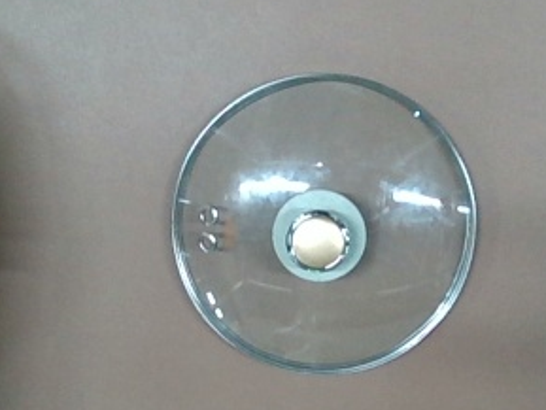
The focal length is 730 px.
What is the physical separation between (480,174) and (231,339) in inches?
9.50

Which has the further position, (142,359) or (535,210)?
(142,359)

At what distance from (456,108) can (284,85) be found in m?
0.133

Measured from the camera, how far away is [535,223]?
574mm

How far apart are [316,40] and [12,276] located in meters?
0.313

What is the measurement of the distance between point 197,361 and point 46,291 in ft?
0.453

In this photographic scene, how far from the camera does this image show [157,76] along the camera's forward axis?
0.585 metres

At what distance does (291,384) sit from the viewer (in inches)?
23.83

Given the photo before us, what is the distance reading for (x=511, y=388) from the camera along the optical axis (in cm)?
59.0

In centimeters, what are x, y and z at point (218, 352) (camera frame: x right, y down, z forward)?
(-4.6, 12.4, 60.8)

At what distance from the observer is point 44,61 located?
59.1 centimetres

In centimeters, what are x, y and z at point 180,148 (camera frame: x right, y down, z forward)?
(-7.2, -4.3, 59.0)

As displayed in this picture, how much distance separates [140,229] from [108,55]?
137 millimetres

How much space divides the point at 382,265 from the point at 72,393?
0.286 meters

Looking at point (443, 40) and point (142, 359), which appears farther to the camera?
point (142, 359)

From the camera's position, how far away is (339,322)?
0.596 m

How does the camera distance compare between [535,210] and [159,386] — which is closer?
[535,210]

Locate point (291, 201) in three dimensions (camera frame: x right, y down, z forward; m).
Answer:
(0.015, -0.002, 0.555)

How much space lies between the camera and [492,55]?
0.562 m

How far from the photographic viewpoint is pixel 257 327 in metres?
0.602

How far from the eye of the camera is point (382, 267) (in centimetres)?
58.7
